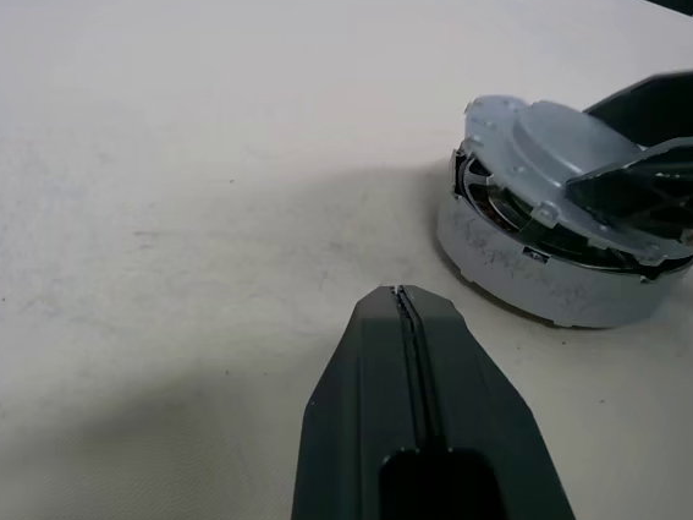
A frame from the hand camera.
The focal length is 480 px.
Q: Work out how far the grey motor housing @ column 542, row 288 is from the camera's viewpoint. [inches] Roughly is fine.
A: Around 6 inches.
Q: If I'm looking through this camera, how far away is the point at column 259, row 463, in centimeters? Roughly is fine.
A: Around 11 centimeters.
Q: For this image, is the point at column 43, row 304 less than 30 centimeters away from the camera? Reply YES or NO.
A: YES.
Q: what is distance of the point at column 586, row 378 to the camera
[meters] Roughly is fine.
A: Around 0.15 meters.
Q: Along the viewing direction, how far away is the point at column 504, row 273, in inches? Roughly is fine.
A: Around 6 inches.
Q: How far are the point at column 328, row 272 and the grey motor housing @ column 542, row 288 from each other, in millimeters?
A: Around 72 millimeters.
